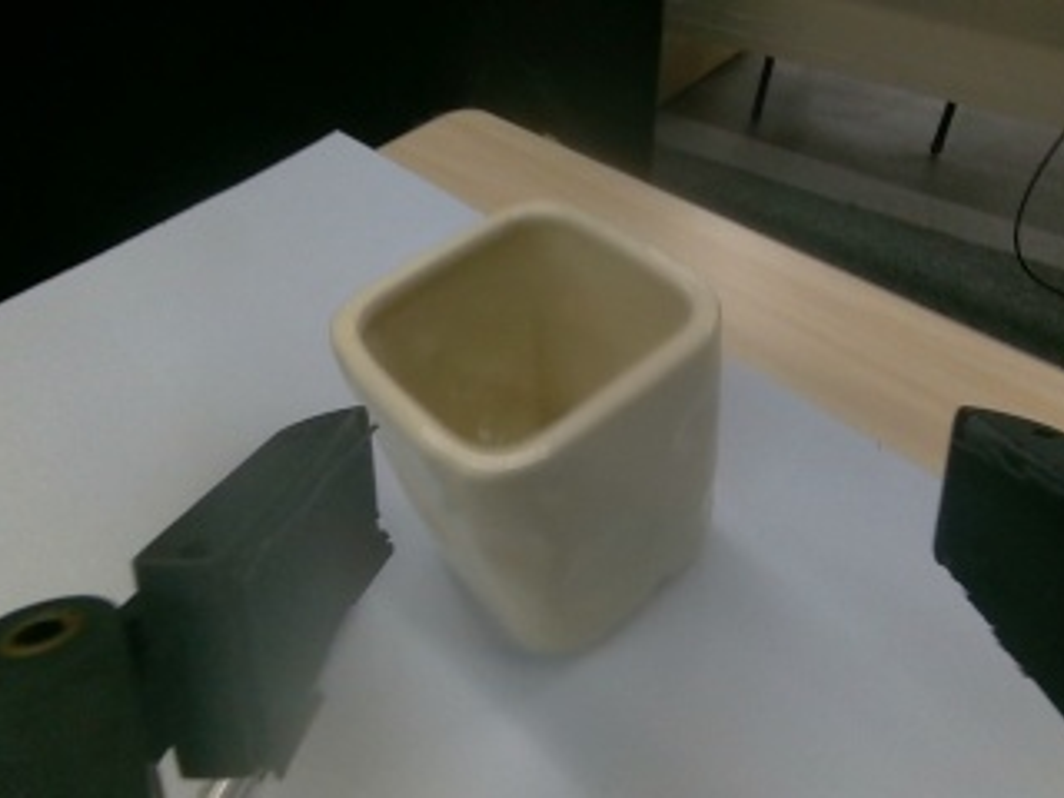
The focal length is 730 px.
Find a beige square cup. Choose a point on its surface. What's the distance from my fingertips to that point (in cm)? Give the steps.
Where the fingertips would meet: at (648, 440), depth ≈ 11.2 cm
Beige square cup: at (527, 350), depth ≈ 24.2 cm
Forward = object depth - fingertip depth = 24.2 - 11.2 = 13.0 cm
Right of the fingertips ≈ -3.0 cm
Down from the fingertips ≈ -2.2 cm
Distance = √(forward² + right² + down²) = √(13.0² + (-3.0)² + (-2.2)²) = 13.5 cm
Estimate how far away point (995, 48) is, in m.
1.117
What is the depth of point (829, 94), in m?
1.680
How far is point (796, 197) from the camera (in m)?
1.442
